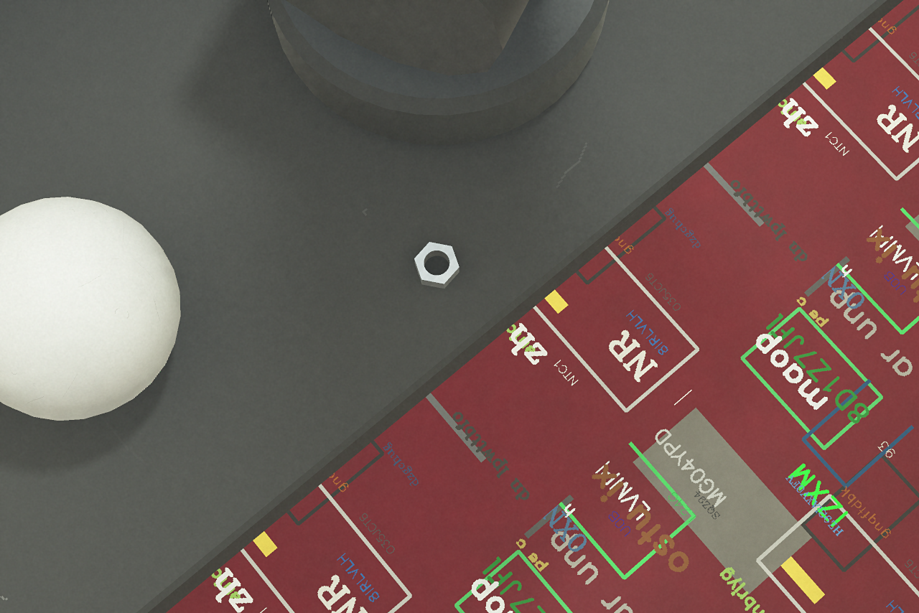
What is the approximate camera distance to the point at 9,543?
424 mm

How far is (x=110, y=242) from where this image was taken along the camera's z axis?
0.387 m

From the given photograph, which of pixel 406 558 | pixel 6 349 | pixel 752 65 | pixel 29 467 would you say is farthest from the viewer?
pixel 406 558

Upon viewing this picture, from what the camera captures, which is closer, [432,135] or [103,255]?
[103,255]

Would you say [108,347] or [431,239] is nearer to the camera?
[108,347]

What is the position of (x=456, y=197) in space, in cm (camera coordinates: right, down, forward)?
(-0.1, -3.6, 45.1)

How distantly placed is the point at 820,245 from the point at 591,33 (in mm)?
1018

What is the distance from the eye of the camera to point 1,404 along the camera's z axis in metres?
0.434

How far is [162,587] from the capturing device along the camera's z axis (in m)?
0.422

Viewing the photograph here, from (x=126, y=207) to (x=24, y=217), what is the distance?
0.064 metres

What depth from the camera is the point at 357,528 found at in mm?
1327

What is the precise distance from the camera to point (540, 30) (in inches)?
16.81

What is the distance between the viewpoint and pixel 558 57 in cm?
42.6

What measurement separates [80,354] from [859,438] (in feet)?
3.604

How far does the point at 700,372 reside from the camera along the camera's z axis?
1.364 meters

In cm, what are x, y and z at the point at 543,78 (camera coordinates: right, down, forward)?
(2.6, -7.2, 42.7)

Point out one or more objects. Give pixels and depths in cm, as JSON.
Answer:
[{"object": "nut", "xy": [431, 253], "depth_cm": 44.1}]

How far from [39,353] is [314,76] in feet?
0.411
